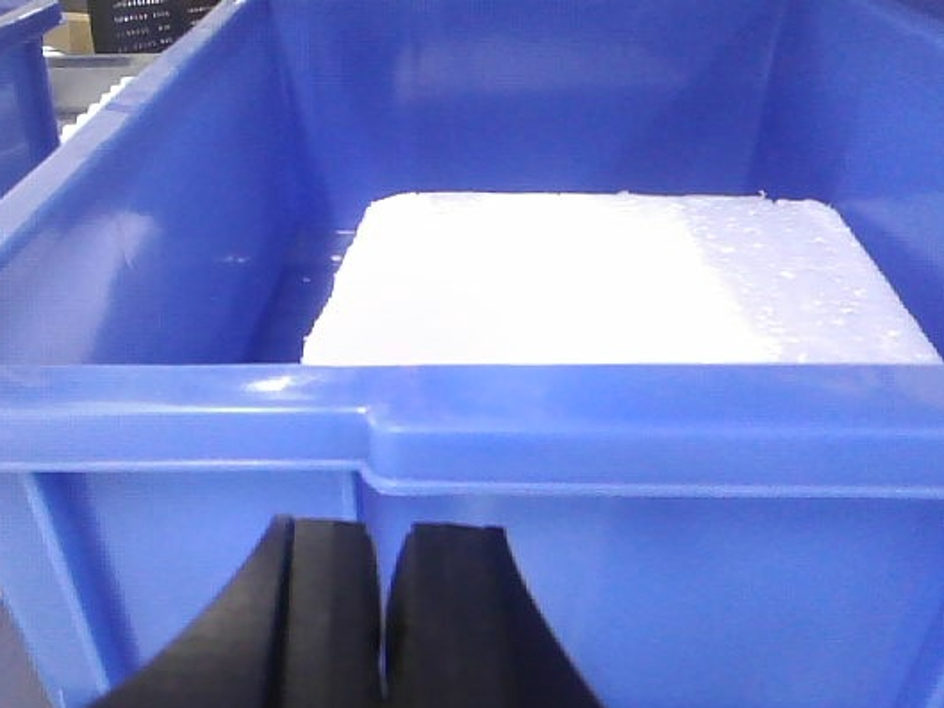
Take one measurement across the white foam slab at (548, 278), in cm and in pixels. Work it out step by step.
True span: about 24.3 cm
Edge pixels: (334, 280), (883, 277)
Span in the image = sqrt((883 - 334)^2 + (280 - 277)^2) = 549 px
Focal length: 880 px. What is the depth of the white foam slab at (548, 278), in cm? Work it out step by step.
Distance from the camera = focal length * true span / span in the image = 880 * 24.3 / 549 = 39.0 cm
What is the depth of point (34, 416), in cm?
16.5
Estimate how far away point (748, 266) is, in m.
0.40
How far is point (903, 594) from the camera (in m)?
0.20
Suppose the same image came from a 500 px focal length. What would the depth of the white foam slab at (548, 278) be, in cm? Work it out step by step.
Distance from the camera = focal length * true span / span in the image = 500 * 24.3 / 549 = 22.1 cm
